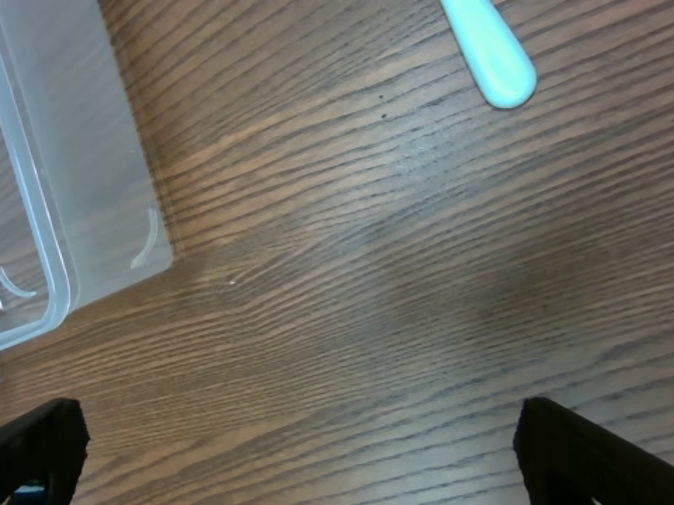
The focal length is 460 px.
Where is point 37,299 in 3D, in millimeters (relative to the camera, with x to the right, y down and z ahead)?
(-212, 33, 303)

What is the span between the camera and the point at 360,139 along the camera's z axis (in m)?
0.232

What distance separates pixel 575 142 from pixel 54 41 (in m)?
0.303

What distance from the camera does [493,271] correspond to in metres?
0.224

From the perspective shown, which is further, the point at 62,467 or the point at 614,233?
the point at 614,233

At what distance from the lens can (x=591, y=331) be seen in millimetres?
217

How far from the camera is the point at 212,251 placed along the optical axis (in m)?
0.262

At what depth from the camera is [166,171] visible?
263mm

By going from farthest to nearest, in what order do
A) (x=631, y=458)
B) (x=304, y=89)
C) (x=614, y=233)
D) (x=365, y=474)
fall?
(x=365, y=474) → (x=304, y=89) → (x=614, y=233) → (x=631, y=458)

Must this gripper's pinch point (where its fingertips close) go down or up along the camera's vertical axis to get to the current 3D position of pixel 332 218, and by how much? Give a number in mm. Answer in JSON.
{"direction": "up", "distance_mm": 53}

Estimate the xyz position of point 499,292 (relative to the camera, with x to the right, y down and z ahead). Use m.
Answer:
(0.076, 0.019, 0.225)

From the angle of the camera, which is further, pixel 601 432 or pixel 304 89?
pixel 304 89

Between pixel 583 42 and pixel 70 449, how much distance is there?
0.768 feet

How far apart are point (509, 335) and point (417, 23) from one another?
0.508ft

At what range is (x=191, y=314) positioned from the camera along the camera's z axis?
0.272 m

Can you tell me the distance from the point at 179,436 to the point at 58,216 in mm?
169

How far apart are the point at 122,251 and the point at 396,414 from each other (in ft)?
0.566

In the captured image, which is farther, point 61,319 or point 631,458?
point 61,319

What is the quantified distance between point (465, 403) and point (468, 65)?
0.537 feet

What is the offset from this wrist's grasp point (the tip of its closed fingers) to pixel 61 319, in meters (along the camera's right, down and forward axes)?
(-0.110, -0.006, 0.091)

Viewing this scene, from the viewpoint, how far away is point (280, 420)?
0.871ft

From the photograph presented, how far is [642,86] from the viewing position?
0.199 metres

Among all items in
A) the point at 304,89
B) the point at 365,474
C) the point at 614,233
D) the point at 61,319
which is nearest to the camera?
the point at 61,319

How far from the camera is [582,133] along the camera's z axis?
0.679 feet

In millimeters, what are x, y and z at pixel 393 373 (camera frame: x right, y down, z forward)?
(29, 64, 244)

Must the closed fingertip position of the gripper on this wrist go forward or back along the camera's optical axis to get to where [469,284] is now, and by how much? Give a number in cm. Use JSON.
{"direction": "forward", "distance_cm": 13.3}

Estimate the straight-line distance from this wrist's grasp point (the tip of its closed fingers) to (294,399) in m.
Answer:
0.175
